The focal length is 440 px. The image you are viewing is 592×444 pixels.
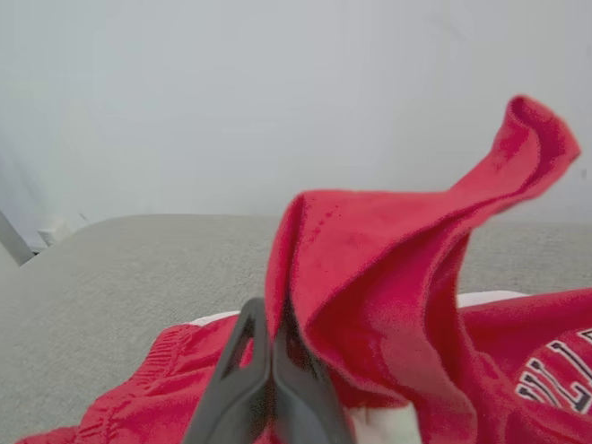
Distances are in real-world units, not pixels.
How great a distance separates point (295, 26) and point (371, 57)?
10.2cm

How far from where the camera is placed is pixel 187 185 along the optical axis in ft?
2.67

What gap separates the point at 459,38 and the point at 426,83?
59 mm

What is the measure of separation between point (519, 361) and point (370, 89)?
0.44 m

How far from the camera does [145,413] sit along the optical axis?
0.541ft

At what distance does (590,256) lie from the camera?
0.828 feet

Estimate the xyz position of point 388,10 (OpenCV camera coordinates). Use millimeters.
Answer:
(99, -226, 488)

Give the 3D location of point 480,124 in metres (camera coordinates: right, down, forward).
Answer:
(0.208, -0.110, 0.514)

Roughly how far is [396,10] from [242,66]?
0.726 ft

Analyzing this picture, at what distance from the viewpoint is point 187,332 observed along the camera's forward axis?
0.22 m

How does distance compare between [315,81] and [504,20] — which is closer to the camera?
[504,20]

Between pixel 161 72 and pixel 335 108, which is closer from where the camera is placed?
pixel 335 108

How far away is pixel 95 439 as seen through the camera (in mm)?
161

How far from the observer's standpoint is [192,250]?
0.36 meters

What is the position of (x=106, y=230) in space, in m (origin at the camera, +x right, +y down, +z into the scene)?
(-0.203, 0.010, 0.462)

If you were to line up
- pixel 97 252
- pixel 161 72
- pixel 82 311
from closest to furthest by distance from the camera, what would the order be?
1. pixel 82 311
2. pixel 97 252
3. pixel 161 72

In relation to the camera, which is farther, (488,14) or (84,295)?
(488,14)

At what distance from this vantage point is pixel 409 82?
1.714ft

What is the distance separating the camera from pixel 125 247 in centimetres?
40.3

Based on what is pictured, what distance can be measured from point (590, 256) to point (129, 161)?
74.5 cm

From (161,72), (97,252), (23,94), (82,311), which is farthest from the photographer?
(23,94)

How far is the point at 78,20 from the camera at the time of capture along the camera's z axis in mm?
678

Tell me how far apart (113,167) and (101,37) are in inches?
9.34
